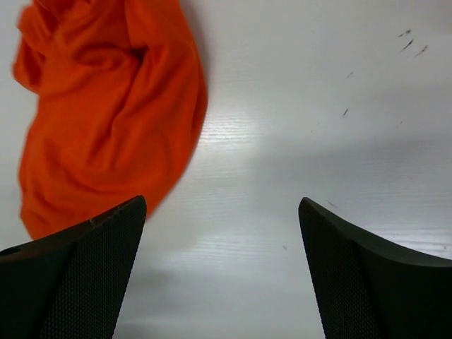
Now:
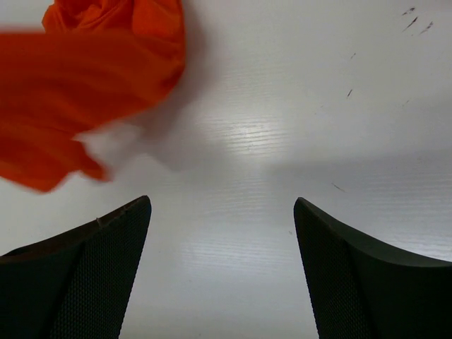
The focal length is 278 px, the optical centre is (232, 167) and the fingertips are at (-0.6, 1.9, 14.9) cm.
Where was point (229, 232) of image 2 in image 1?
[225, 233]
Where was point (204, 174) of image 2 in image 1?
[198, 174]
